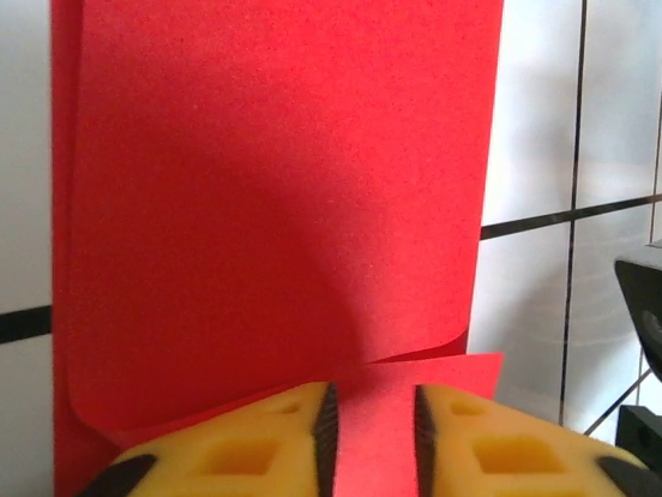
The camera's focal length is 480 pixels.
**Tell me how much farther the gripper must advance to line up with the red sheet at (270, 145). Answer in m.**
0.013 m

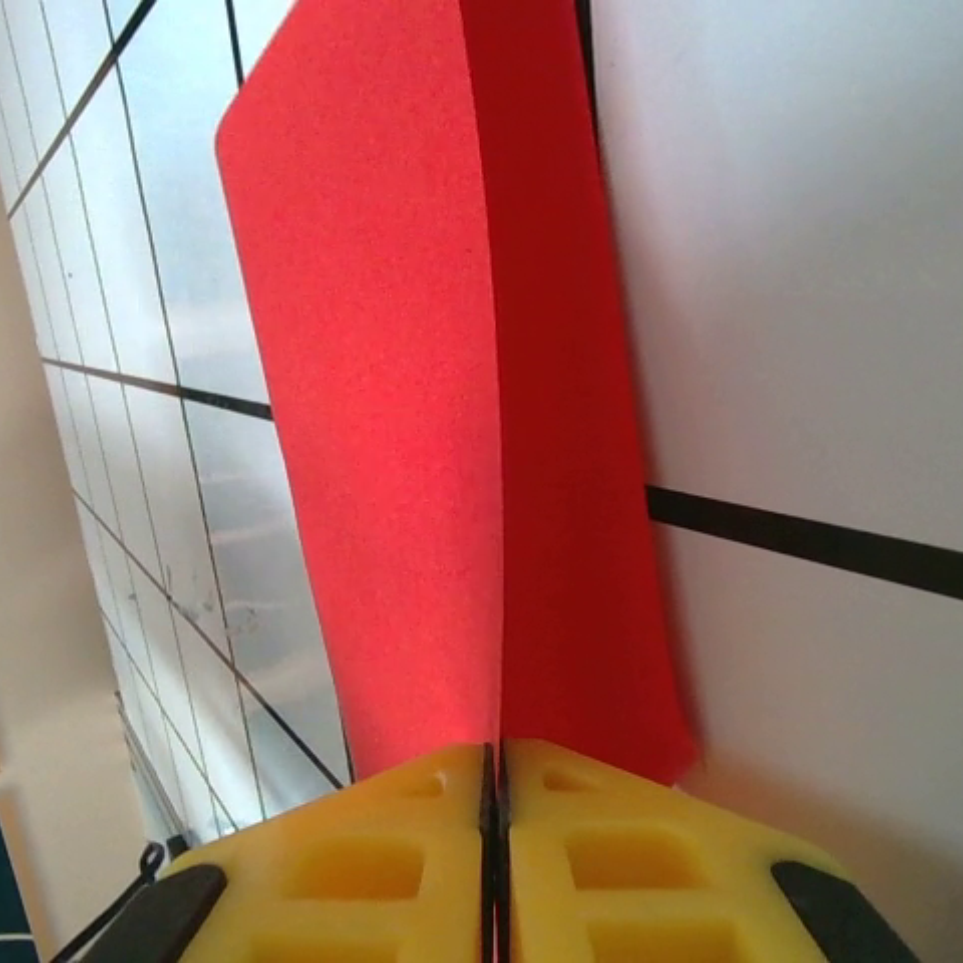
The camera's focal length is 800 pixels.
**Tell me how much farther the gripper must advance to line up with the red paper at (406, 149). Answer in m.**
0.037 m

